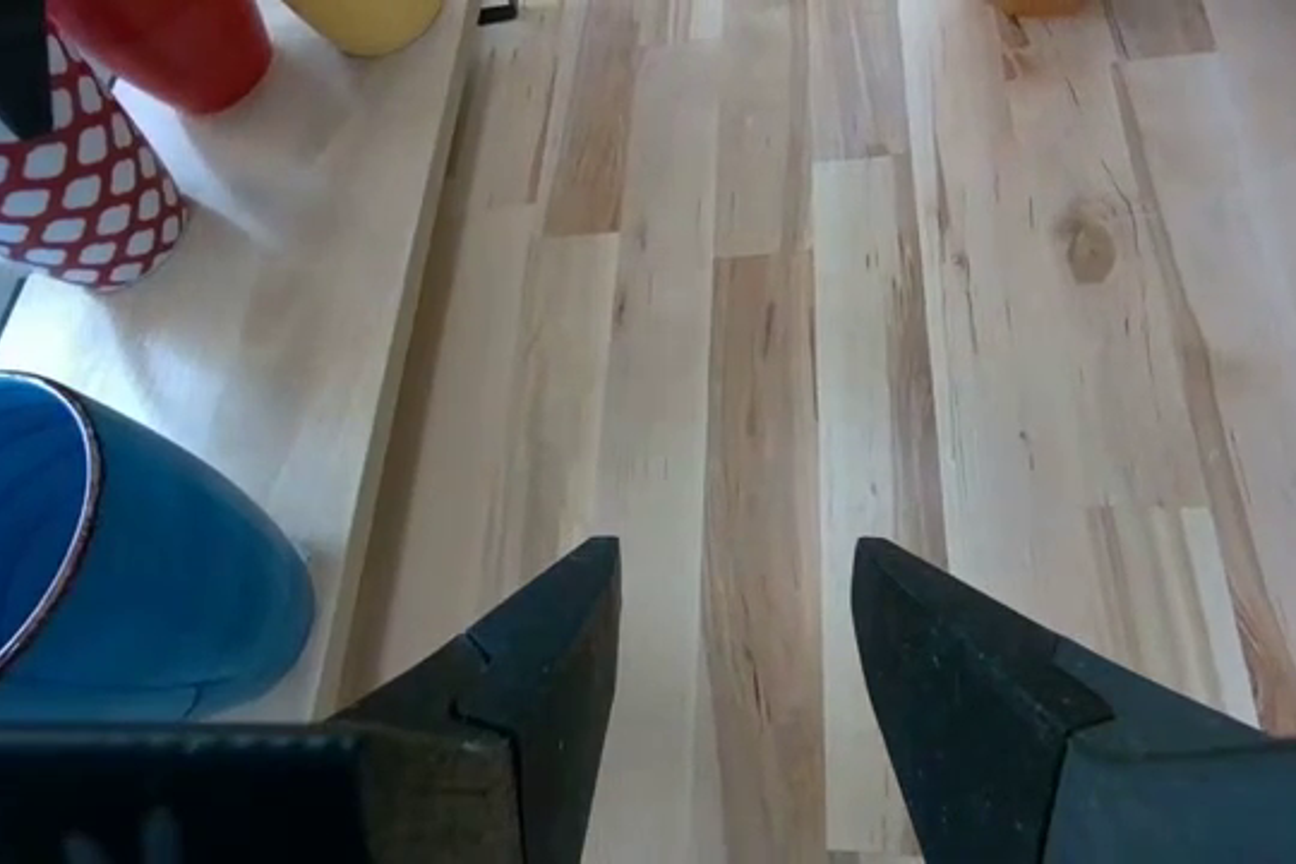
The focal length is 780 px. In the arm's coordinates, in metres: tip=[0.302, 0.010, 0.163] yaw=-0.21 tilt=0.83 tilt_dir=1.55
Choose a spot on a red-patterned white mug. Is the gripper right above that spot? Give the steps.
Red-patterned white mug: at (66, 200)
Where the gripper would land: (815, 720)
Offset right in the picture ≈ -0.263 m
Offset up in the picture ≈ 0.182 m
Picture right, in the arm's axes = (cos(yaw), sin(yaw)) = (cos(-0.21), sin(-0.21)) = (0.978, -0.208)
Picture up, in the arm's axes = (-sin(yaw), cos(yaw)) = (0.208, 0.978)
Move = offset right × picture right + offset up × picture up = -0.263 × (0.978, -0.208) + 0.182 × (0.208, 0.978) = (-0.219, 0.233) m
New position = tip + move = (0.302, 0.010) + (-0.219, 0.233) = (0.083, 0.243) m
Length of the move = √((-0.219)² + 0.233²) = 0.320 m
Lined up (within 0.02 m)? 0.320 ≥ 0.02, so no
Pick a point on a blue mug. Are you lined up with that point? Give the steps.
Blue mug: at (109, 596)
Where the gripper would land: (815, 720)
Offset right in the picture ≈ -0.148 m
Offset up in the picture ≈ 0.014 m
Picture right, in the arm's axes = (cos(yaw), sin(yaw)) = (cos(-0.21), sin(-0.21)) = (0.978, -0.208)
Picture up, in the arm's axes = (-sin(yaw), cos(yaw)) = (0.208, 0.978)
Move = offset right × picture right + offset up × picture up = -0.148 × (0.978, -0.208) + 0.014 × (0.208, 0.978) = (-0.142, 0.044) m
New position = tip + move = (0.302, 0.010) + (-0.142, 0.044) = (0.160, 0.054) m
Length of the move = √((-0.142)² + 0.044²) = 0.149 m
Lined up (within 0.02 m)? 0.149 ≥ 0.02, so no
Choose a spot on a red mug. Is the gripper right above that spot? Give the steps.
Red mug: at (183, 46)
Where the gripper would land: (815, 720)
Offset right in the picture ≈ -0.247 m
Offset up in the picture ≈ 0.277 m
Picture right, in the arm's axes = (cos(yaw), sin(yaw)) = (cos(-0.21), sin(-0.21)) = (0.978, -0.208)
Picture up, in the arm's axes = (-sin(yaw), cos(yaw)) = (0.208, 0.978)
Move = offset right × picture right + offset up × picture up = -0.247 × (0.978, -0.208) + 0.277 × (0.208, 0.978) = (-0.184, 0.322) m
New position = tip + move = (0.302, 0.010) + (-0.184, 0.322) = (0.118, 0.332) m
Length of the move = √((-0.184)² + 0.322²) = 0.371 m
Lined up (within 0.02 m)? 0.371 ≥ 0.02, so no
